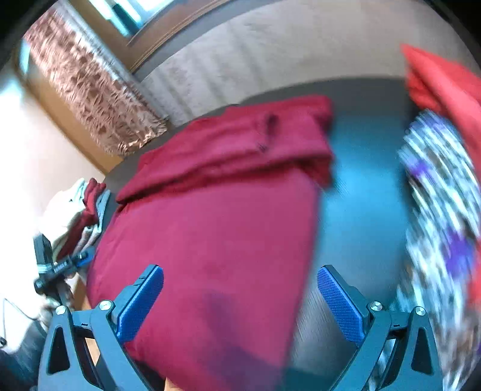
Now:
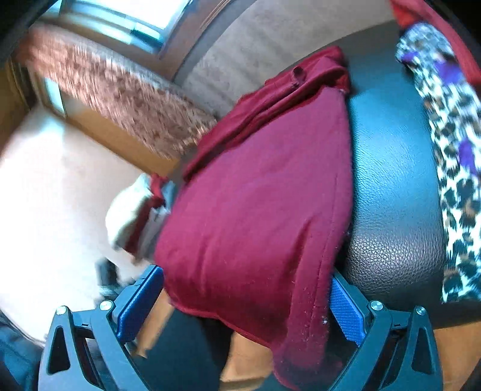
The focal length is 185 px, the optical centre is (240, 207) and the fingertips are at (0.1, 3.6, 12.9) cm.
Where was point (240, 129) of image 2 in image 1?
[181, 177]
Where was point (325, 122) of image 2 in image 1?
[288, 227]
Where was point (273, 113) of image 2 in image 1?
[225, 175]
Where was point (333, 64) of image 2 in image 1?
[315, 133]
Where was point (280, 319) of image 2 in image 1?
out of view
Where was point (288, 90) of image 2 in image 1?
[249, 151]
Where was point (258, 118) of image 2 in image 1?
[204, 175]
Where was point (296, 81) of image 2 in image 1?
[263, 142]
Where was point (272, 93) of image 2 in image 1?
[229, 144]
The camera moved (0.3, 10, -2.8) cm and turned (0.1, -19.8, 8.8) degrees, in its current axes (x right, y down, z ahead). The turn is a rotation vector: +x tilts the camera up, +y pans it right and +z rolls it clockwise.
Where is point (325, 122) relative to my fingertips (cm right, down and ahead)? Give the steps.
Same point in image 1: (288, 227)
Lens distortion: too large to triangulate
Depth ≈ 16.0 cm
Right of the camera ≈ 8.7 cm
Down from the camera ≈ -8.6 cm
Offset = (right, down, depth) − fingertips = (8.7, -8.6, 16.0) − (0.1, 3.6, 12.9) = (8.6, -12.2, 3.1) cm
Between the fingers? no
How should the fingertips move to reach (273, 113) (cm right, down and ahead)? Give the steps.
Same point in image 1: (225, 175)
Lens distortion: too large to triangulate
Depth ≈ 24.3 cm
Right of the camera ≈ 4.9 cm
Down from the camera ≈ -13.7 cm
Offset = (right, down, depth) − fingertips = (4.9, -13.7, 24.3) − (0.1, 3.6, 12.9) = (4.8, -17.3, 11.4) cm
Between the fingers? no
